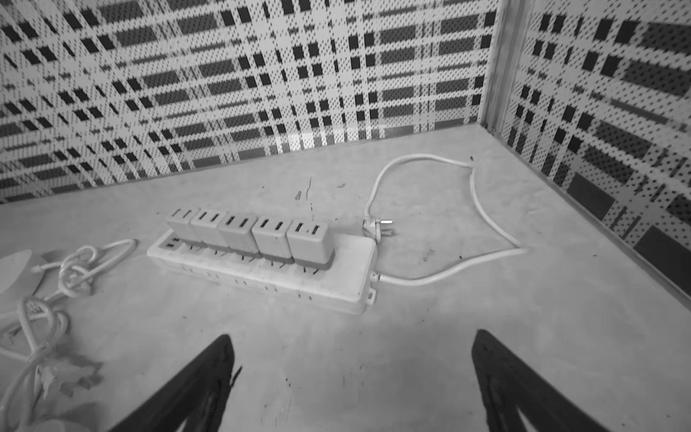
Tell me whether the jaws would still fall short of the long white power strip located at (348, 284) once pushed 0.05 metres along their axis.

yes

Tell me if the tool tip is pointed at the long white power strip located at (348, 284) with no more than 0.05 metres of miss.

no

